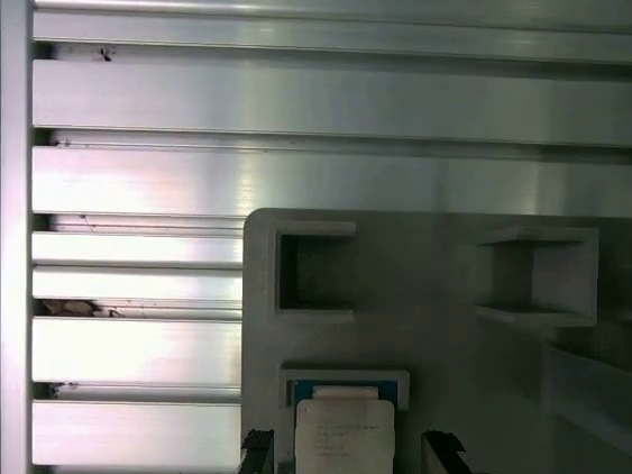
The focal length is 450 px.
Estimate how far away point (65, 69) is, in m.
0.202
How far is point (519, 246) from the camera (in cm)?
19.7
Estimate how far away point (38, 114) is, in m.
0.203
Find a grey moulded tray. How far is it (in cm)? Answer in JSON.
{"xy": [543, 266], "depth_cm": 19.5}
